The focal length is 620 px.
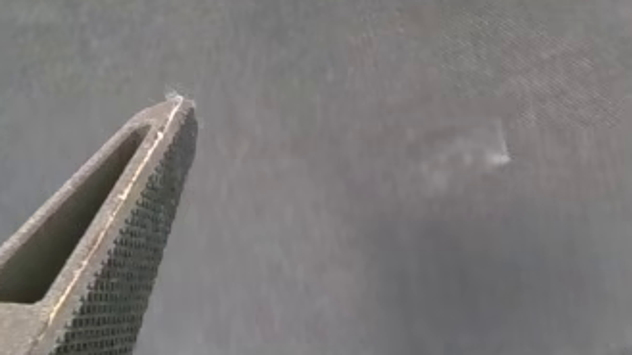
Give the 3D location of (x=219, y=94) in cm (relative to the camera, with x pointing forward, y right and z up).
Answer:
(30.5, -4.5, 4.0)

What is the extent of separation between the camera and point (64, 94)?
0.303m

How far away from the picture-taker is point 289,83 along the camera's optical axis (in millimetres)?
305

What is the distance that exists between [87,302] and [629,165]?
0.305 m

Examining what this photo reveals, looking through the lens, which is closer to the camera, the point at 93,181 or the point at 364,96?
the point at 93,181

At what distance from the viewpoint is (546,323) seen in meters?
0.325

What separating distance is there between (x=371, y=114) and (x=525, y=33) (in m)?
0.088

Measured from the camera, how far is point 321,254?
0.316 metres

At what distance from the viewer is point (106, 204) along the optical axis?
0.320 feet

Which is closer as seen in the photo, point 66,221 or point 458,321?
point 66,221

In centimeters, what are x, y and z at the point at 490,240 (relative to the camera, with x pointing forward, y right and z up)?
(31.9, 9.2, -3.3)

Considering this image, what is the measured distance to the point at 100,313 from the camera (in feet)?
0.287

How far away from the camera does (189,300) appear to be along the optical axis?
31.7 cm

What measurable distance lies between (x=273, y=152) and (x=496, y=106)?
4.51 inches

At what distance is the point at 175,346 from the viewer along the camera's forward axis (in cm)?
31.9

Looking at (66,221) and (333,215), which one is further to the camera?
(333,215)

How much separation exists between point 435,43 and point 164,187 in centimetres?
22.1

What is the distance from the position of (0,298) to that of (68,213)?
17 millimetres

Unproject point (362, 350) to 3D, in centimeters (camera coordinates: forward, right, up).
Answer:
(32.3, 2.5, -9.1)

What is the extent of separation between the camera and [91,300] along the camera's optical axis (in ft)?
0.277

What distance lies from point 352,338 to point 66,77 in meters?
0.190
